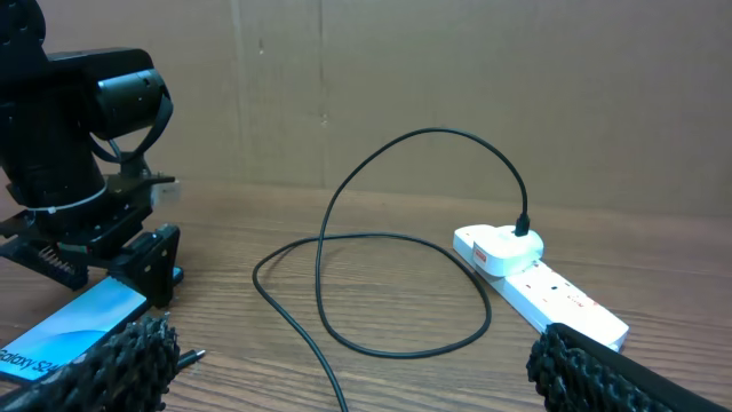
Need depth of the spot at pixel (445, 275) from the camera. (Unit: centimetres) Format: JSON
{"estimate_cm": 42.4}
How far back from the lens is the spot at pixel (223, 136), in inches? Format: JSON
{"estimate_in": 25.5}
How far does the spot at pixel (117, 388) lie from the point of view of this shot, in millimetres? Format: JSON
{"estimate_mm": 72}
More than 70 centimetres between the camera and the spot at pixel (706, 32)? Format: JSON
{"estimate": false}
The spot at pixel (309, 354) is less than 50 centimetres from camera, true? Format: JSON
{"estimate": true}
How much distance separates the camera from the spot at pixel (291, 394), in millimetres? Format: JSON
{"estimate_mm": 287}
